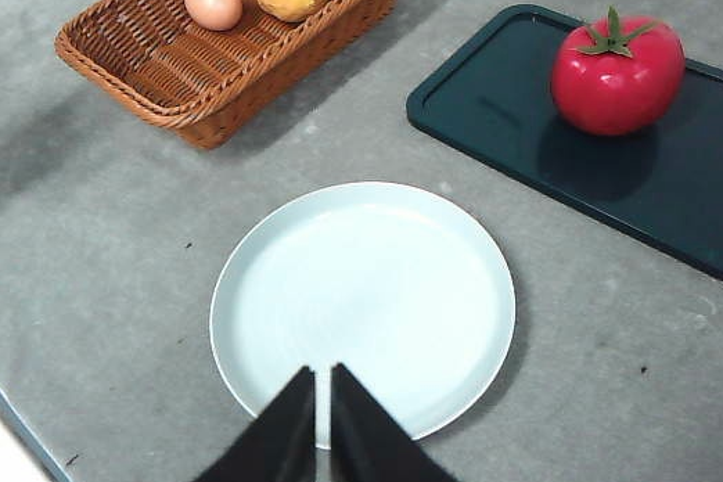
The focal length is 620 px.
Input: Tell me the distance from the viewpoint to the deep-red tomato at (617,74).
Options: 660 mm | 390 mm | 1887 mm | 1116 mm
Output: 390 mm
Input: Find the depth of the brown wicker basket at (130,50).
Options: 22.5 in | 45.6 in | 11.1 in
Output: 22.5 in
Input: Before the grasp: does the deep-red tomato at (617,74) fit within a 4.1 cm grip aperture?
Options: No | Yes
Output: No
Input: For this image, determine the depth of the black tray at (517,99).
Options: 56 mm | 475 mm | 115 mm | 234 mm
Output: 475 mm
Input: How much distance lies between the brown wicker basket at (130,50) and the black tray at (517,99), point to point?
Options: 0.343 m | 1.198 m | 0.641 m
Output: 0.343 m
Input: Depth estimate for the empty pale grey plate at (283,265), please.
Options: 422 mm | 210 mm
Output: 422 mm
